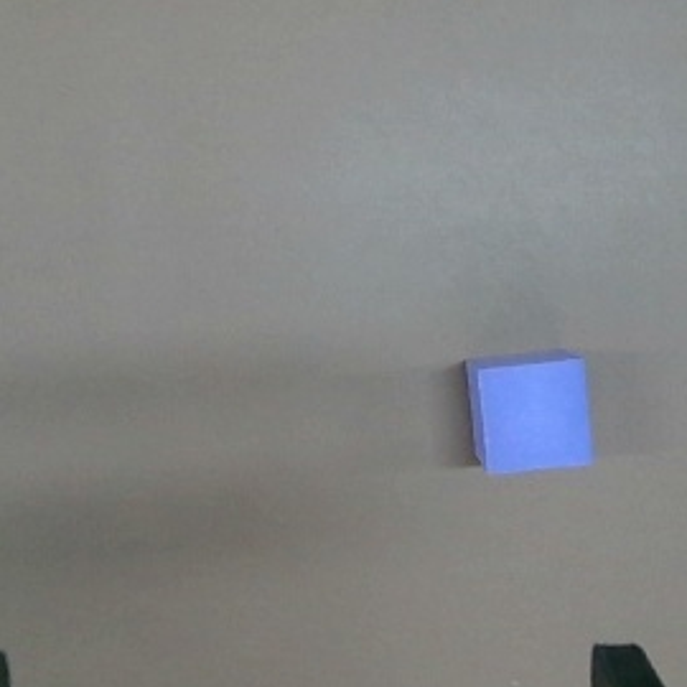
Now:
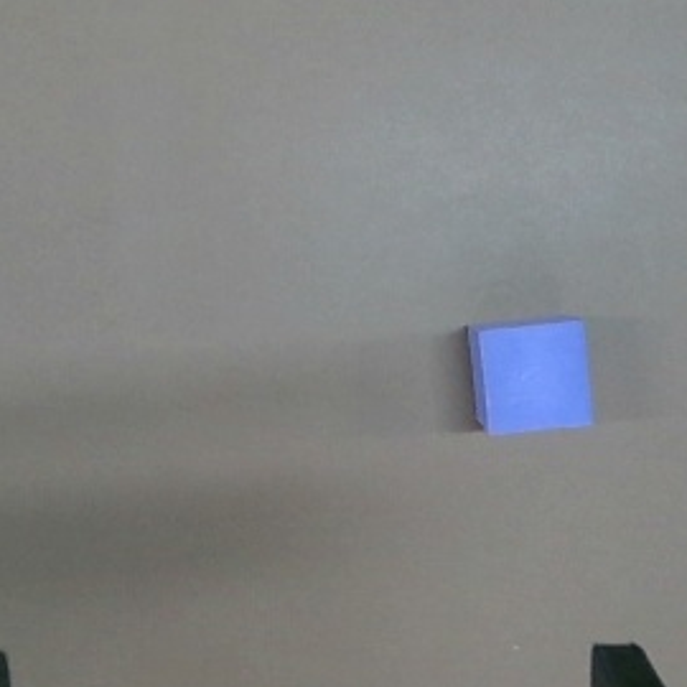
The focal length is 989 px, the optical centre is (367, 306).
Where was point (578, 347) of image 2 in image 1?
[578, 385]
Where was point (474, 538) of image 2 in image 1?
[473, 574]
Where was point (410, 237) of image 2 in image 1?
[408, 271]
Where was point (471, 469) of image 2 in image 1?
[470, 505]
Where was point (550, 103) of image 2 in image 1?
[550, 134]
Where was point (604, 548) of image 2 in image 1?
[604, 584]
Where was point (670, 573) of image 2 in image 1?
[670, 609]
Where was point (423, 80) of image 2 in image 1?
[421, 111]
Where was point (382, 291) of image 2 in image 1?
[380, 325]
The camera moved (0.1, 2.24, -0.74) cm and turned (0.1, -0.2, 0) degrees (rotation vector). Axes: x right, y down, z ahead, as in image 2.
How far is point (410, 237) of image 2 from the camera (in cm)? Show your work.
Match in image 1: (408, 271)
Lens distortion: small
With the camera's turn undone = (408, 271) rotated by (-0.1, 0.2, 0) degrees = (411, 273)
Shift in y = 273 - 237 = 36 px
Pixels from centre = 273 - 306 = -33 px
Depth = (focal length * move down - pixels from centre * move ahead) / shift = (989 * 2.24 - (-33) * (-0.74)) / 36 = (2215.36 - 24.42) / 36 = 2190.94 / 36 = 60.9 cm
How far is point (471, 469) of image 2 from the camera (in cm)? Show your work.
Match in image 1: (470, 505)
Lens distortion: small
With the camera's turn undone = (470, 505) rotated by (-0.1, 0.2, 0) degrees = (474, 507)
Shift in y = 507 - 469 = 38 px
Pixels from centre = 507 - 306 = 201 px
Depth = (focal length * move down - pixels from centre * move ahead) / shift = (989 * 2.24 - 201 * (-0.74)) / 38 = (2215.36 - (-148.74)) / 38 = 2364.1 / 38 = 62.2 cm
